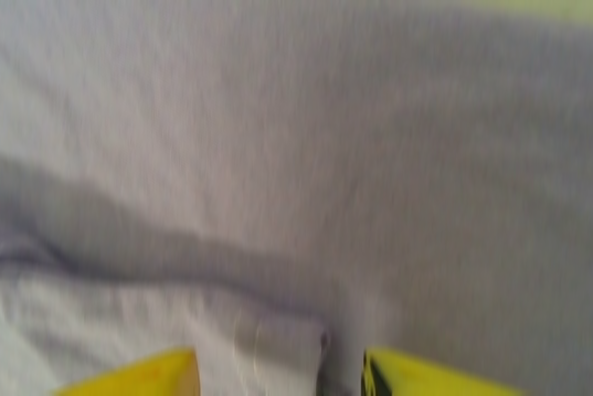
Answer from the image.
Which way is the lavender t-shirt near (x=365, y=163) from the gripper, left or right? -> right
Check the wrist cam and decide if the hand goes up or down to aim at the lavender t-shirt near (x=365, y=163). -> up
